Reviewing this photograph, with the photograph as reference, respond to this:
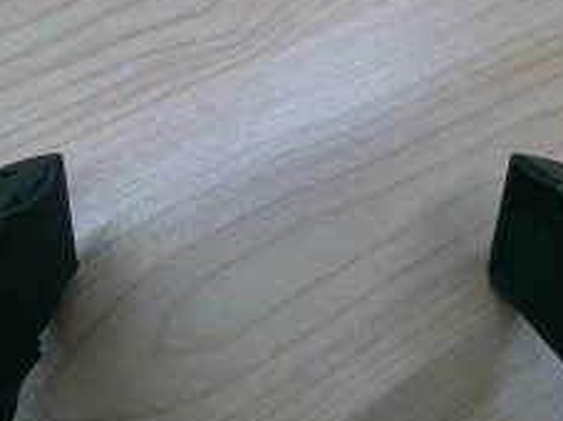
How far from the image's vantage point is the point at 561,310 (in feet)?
0.252

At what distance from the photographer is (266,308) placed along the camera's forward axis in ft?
0.326

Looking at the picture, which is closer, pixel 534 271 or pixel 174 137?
pixel 534 271

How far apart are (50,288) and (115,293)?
0.019 meters

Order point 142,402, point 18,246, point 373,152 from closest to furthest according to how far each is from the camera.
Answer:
point 18,246 < point 142,402 < point 373,152

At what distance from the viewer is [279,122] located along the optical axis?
115 millimetres

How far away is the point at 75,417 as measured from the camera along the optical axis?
9.0 centimetres

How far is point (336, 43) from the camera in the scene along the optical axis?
12.4 centimetres

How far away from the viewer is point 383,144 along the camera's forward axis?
114mm

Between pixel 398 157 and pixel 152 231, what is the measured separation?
52 millimetres

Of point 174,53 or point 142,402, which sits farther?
point 174,53

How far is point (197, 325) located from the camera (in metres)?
0.097

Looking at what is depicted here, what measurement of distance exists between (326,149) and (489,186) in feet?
0.111

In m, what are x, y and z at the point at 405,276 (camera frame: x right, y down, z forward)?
(0.023, 0.012, 0.103)

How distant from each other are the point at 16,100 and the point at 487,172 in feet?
0.331

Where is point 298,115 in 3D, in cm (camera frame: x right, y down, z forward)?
(0.3, -2.0, 11.6)

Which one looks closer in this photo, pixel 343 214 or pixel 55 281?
pixel 55 281

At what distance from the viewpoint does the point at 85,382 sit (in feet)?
0.302

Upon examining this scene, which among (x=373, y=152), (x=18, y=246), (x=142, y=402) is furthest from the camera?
(x=373, y=152)

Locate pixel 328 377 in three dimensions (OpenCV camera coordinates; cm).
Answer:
(0.8, 2.9, 9.5)

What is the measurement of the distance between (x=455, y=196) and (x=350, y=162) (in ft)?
0.072

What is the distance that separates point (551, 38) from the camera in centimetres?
12.8
